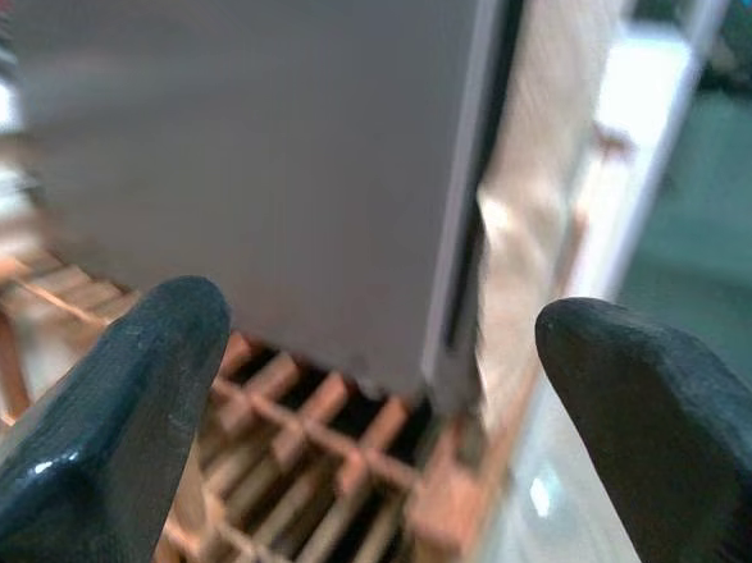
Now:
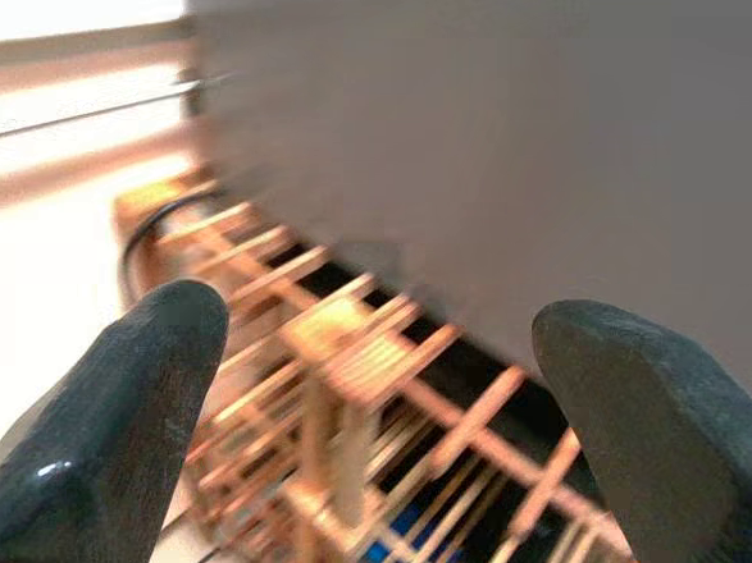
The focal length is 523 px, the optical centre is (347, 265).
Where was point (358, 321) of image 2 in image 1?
hidden
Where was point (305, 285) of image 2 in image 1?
hidden
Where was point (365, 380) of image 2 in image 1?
hidden
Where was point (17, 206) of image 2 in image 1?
out of view
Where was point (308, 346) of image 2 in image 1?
hidden
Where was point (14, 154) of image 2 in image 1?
out of view
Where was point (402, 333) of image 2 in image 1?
hidden
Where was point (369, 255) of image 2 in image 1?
hidden
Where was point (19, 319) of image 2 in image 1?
out of view
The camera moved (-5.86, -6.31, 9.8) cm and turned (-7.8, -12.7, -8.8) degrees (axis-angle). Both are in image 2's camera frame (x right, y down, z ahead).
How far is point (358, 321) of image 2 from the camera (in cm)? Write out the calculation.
Match in image 1: hidden, so can't triangulate
Estimated depth ≈ 32.9 cm
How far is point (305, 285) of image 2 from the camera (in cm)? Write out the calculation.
Match in image 1: hidden, so can't triangulate
Estimated depth ≈ 39.3 cm
